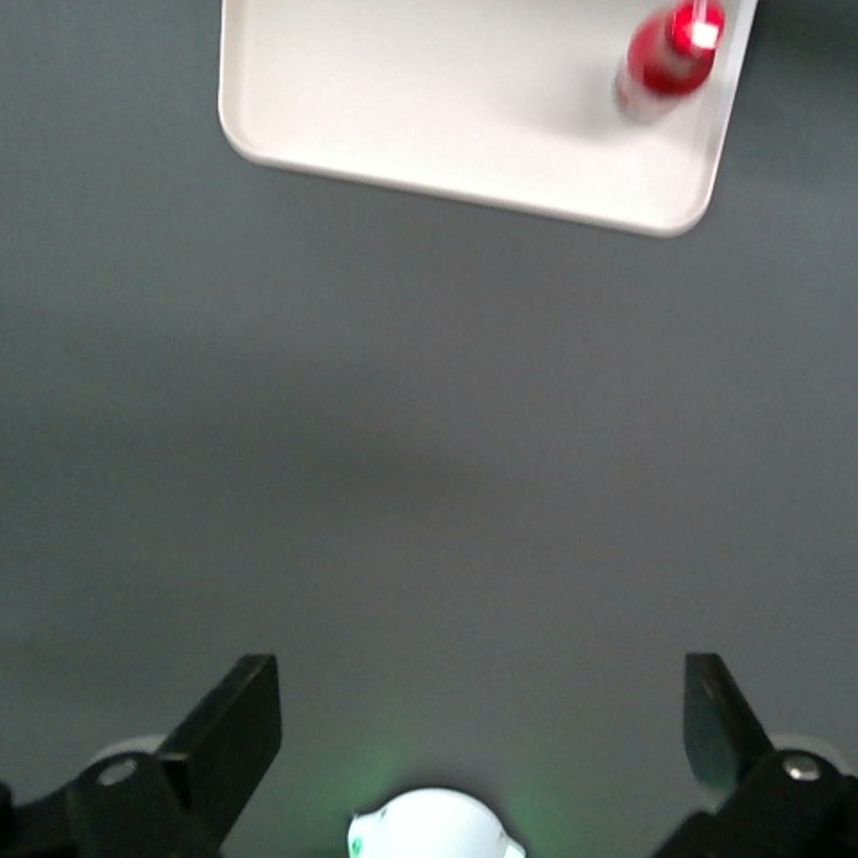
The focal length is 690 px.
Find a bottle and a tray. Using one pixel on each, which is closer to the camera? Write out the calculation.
Bottle: at (667, 52), depth ≈ 38.0 cm
Tray: at (438, 99), depth ≈ 51.4 cm
Depths: 38.0 < 51.4
Closer: bottle
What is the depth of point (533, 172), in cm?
52.9
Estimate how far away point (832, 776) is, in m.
0.09
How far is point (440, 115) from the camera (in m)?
0.52
